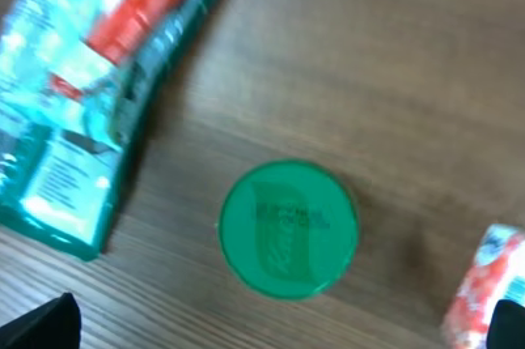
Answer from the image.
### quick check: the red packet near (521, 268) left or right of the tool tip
That's right.

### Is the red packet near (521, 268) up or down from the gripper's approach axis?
Go down.

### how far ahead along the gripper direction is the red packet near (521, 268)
About 9.5 centimeters along the axis.

